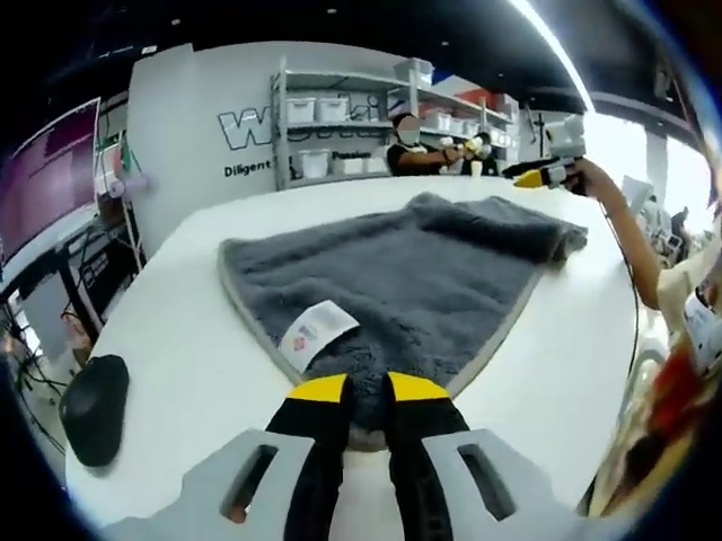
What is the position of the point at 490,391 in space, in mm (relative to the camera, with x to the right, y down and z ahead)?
(71, 69, 110)

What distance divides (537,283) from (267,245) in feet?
1.072

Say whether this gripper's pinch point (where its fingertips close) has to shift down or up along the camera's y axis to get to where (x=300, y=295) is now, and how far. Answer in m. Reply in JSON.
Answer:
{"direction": "up", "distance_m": 0.030}

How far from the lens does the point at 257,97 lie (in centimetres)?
195.1

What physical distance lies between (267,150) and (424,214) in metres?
2.597

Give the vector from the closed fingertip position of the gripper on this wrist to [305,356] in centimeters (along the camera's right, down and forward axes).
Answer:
(-3.4, 0.1, 0.9)

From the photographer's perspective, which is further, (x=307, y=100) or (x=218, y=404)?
(x=307, y=100)

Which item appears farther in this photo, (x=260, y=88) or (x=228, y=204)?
(x=260, y=88)

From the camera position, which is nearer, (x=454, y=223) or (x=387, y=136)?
(x=454, y=223)

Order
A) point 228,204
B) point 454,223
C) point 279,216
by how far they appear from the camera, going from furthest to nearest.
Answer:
1. point 228,204
2. point 279,216
3. point 454,223

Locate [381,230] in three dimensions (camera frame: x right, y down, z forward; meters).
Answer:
(0.023, -0.055, 0.332)

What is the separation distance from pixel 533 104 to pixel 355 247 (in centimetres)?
680.1

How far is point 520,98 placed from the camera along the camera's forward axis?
11.978 feet

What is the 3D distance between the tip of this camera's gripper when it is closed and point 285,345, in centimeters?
5.2

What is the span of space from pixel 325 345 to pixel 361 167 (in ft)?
8.342

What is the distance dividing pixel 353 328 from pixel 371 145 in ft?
10.645

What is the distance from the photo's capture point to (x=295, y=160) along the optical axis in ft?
8.162

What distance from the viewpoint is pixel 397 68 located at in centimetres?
233.1

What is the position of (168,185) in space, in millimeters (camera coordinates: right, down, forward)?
(-2019, -869, 1716)

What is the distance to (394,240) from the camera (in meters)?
0.309

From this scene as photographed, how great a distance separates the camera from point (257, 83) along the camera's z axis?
187.1 cm

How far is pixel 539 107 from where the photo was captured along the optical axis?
3.764 meters

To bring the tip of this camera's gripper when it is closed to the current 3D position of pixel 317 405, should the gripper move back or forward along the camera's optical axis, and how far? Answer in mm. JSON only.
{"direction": "back", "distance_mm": 43}

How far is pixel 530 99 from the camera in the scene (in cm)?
355.4

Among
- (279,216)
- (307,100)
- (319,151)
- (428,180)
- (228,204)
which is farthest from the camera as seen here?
(319,151)

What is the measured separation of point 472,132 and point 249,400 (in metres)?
4.010

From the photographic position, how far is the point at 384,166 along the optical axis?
97.04 inches
